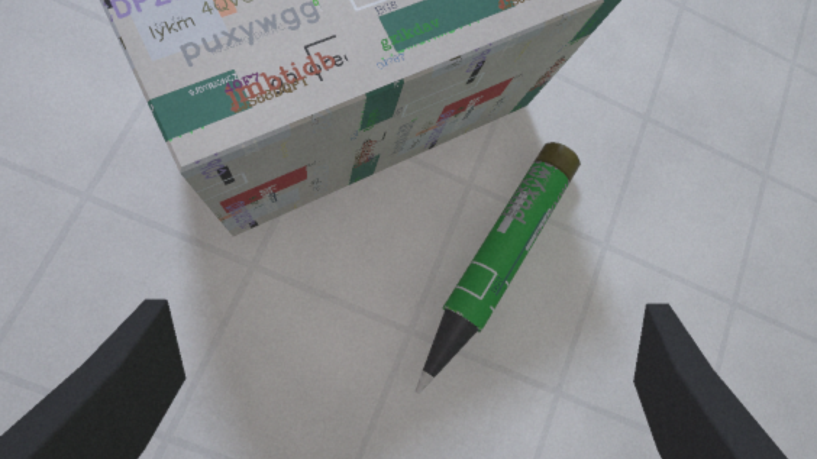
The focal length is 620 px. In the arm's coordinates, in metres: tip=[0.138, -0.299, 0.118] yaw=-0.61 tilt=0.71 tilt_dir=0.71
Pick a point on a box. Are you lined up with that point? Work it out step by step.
Box: pixel (359, 29)
Spot straight below the gripper: (372, 341)
Gap right in the picture ≈ -0.013 m
Gap up in the picture ≈ 0.067 m
Picture right, in the arm's axes = (cos(yaw), sin(yaw)) = (cos(-0.61), sin(-0.61)) = (0.820, -0.573)
Picture up, in the arm's axes = (-sin(yaw), cos(yaw)) = (0.573, 0.820)
Move = gap right × picture right + gap up × picture up = -0.013 × (0.820, -0.573) + 0.067 × (0.573, 0.820) = (0.028, 0.062) m
Target = tip + move = (0.138, -0.299) + (0.028, 0.062) = (0.166, -0.237) m
Length of the move = √(0.028² + 0.062²) = 0.068 m
Lined up (within 0.02 m)? 0.068 ≥ 0.02, so no
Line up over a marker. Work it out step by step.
Marker: pixel (500, 255)
Spot straight below the gripper: (372, 341)
Gap right in the picture ≈ 0.039 m
Gap up in the picture ≈ 0.028 m
Picture right, in the arm's axes = (cos(yaw), sin(yaw)) = (cos(-0.61), sin(-0.61)) = (0.820, -0.573)
Picture up, in the arm's axes = (-sin(yaw), cos(yaw)) = (0.573, 0.820)
Move = gap right × picture right + gap up × picture up = 0.039 × (0.820, -0.573) + 0.028 × (0.573, 0.820) = (0.048, 0.001) m
Target = tip + move = (0.138, -0.299) + (0.048, 0.001) = (0.186, -0.298) m
Length of the move = √(0.048² + 0.001²) = 0.048 m
Lined up already (within 0.02 m)? 0.048 ≥ 0.02, so no
